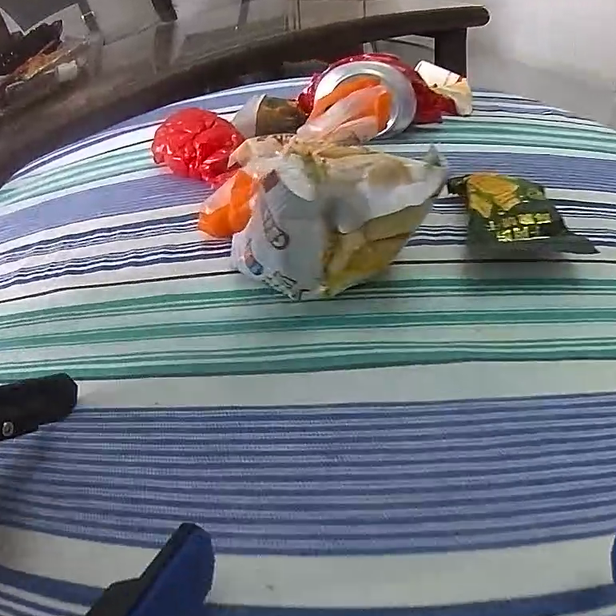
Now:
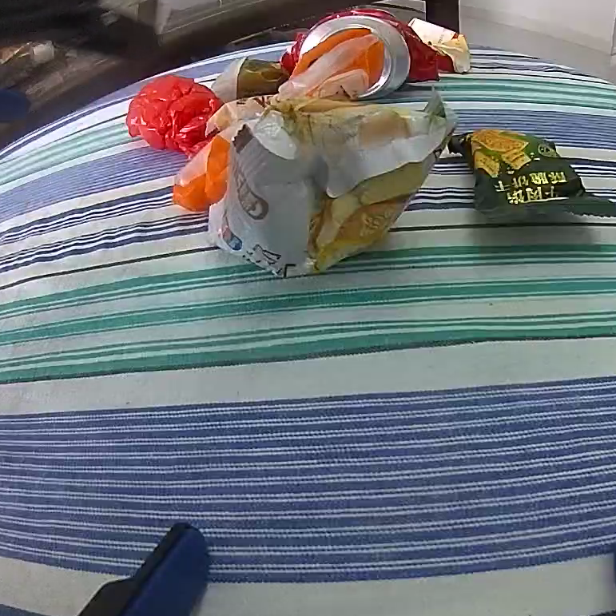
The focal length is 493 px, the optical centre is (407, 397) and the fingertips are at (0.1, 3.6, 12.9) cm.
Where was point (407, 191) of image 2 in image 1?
[408, 229]
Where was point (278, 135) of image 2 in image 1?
[297, 176]
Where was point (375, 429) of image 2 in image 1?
[373, 432]
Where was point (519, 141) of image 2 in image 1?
[510, 184]
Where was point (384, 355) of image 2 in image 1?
[383, 371]
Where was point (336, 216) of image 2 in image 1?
[346, 249]
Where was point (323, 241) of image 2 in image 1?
[334, 270]
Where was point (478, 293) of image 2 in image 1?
[467, 320]
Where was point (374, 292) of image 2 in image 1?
[376, 317]
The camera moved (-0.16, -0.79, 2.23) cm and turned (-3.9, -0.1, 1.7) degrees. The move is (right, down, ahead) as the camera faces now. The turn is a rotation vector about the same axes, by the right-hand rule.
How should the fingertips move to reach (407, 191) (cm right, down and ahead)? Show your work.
Match in image 1: (408, 229)
Lens distortion: too large to triangulate
Depth by eye ≈ 14.0 cm
Right of the camera ≈ 0.0 cm
Down from the camera ≈ -6.2 cm
Offset = (right, down, depth) - fingertips = (0.0, -6.2, 14.0) - (0.1, 3.6, 12.9) = (-0.1, -9.8, 1.1) cm
Between the fingers? no
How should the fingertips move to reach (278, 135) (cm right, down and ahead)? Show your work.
Match in image 1: (297, 176)
Lens distortion: too large to triangulate
Depth by eye ≈ 12.9 cm
Right of the camera ≈ -3.9 cm
Down from the camera ≈ -7.9 cm
Offset = (right, down, depth) - fingertips = (-3.9, -7.9, 12.9) - (0.1, 3.6, 12.9) = (-4.0, -11.5, 0.0) cm
Between the fingers? no
